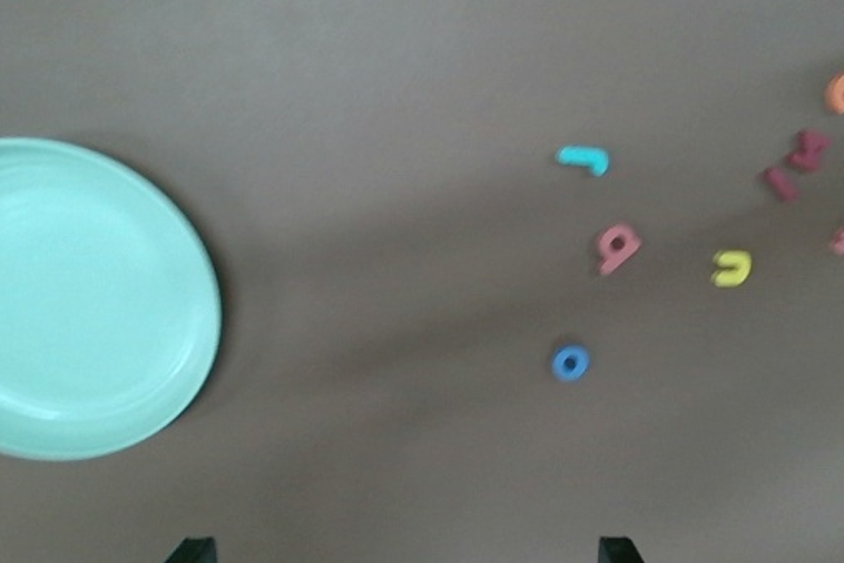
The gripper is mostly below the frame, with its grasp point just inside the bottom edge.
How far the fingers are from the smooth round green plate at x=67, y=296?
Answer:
0.338 m.
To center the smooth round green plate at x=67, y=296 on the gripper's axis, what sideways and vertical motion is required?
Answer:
0.231 m left and 0.048 m up.
